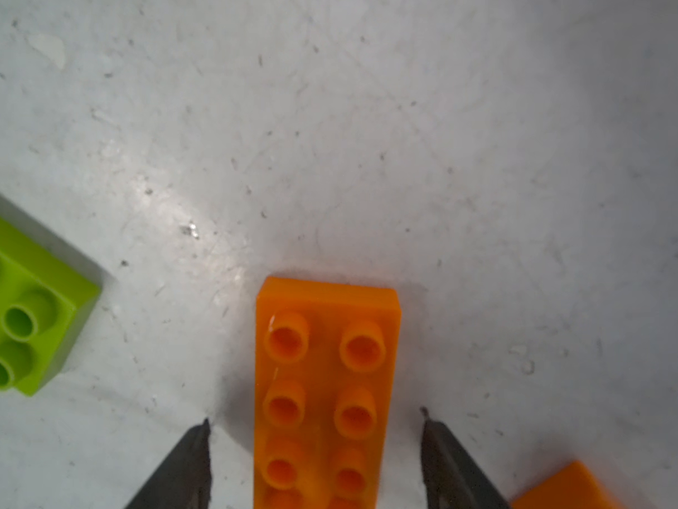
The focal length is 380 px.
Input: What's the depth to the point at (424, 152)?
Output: 8 cm
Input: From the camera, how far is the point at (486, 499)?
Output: 7 cm
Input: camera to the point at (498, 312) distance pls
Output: 9 cm
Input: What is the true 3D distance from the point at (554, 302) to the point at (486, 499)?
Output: 4 cm
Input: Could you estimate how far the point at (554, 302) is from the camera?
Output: 9 cm
